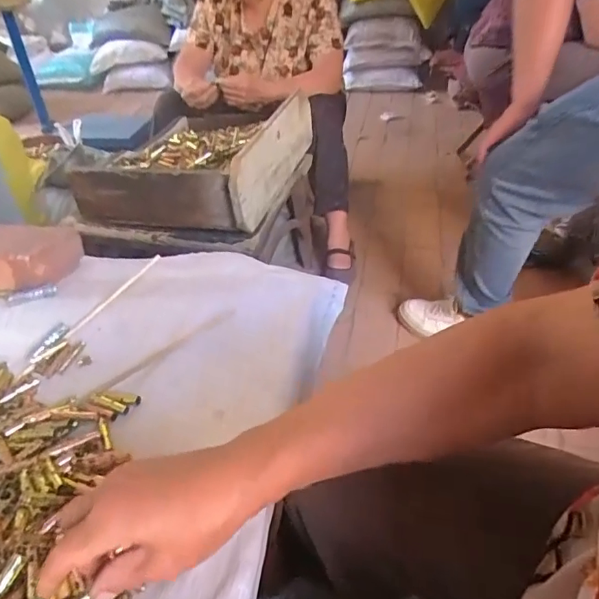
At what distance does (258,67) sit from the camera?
143.7 centimetres

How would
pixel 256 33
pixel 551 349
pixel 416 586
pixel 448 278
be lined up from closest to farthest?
pixel 551 349, pixel 416 586, pixel 256 33, pixel 448 278

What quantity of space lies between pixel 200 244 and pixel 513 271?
675mm

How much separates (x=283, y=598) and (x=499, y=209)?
0.798 metres

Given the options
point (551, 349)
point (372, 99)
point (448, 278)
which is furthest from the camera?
point (372, 99)

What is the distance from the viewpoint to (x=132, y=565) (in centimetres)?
29.6

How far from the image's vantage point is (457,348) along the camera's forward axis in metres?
0.334

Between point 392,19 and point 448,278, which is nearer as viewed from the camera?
point 448,278

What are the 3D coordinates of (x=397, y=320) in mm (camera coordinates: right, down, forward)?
(260, 54, 1332)

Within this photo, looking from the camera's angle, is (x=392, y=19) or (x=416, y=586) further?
(x=392, y=19)

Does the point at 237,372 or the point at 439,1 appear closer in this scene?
the point at 237,372

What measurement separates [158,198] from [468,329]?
0.746 meters

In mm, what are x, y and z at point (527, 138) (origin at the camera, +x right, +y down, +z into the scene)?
(407, -287, 898)

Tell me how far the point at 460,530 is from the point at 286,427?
276mm

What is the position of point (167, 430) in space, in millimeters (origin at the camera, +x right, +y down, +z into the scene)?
(-116, 115, 441)

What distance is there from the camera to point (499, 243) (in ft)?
3.434

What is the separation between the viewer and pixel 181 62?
1287 mm

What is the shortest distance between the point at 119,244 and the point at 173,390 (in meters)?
0.627

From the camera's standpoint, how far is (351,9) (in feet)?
8.165

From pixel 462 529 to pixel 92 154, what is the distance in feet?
4.730

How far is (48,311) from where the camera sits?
1.892ft

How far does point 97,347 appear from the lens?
552 mm

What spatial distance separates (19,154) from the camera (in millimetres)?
1248
